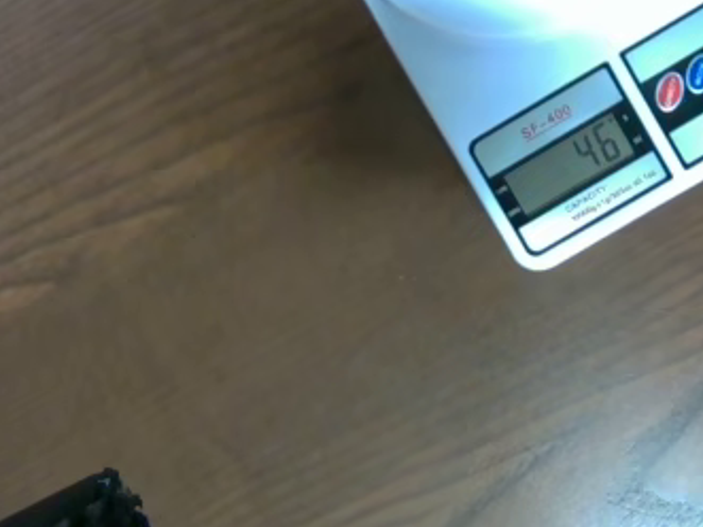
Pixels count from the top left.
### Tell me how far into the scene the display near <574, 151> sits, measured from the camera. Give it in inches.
It's roughly 10.8 inches from the lens.

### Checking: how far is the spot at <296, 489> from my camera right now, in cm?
Depth: 31.5 centimeters.

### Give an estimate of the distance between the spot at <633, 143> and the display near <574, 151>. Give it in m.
Close to 0.025 meters.

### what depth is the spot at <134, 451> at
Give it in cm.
I'd say 33.8 centimeters.

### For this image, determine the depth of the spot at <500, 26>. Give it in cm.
It's roughly 27.0 centimeters from the lens.

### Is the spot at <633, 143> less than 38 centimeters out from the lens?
Yes

